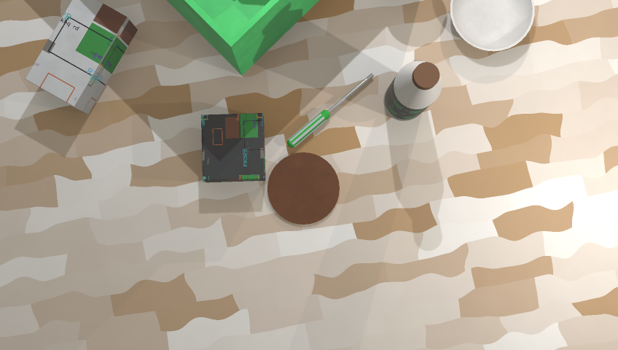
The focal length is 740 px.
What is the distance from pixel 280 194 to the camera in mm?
1015

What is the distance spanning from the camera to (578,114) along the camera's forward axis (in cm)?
103.3

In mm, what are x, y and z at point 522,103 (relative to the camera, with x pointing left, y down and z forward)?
(-296, -99, 1033)

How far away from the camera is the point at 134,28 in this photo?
101.4cm

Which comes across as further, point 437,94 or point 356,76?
point 356,76

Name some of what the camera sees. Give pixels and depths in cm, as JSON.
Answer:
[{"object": "screwdriver", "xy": [320, 118], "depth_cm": 101.3}, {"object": "box", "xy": [82, 53], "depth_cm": 96.0}, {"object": "bottle", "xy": [412, 90], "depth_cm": 87.9}]

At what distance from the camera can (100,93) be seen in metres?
1.023

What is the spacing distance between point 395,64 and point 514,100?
0.172 m

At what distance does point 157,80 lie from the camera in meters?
1.026

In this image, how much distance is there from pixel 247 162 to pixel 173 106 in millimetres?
140

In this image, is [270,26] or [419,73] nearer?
[419,73]

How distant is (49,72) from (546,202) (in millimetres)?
688

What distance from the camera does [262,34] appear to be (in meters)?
0.934

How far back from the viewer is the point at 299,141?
3.323 ft

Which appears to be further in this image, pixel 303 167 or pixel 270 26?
pixel 303 167

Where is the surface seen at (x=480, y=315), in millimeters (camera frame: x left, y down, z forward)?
(-234, 191, 1013)

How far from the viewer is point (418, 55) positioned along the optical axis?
103.5cm

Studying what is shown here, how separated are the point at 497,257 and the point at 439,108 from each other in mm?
220
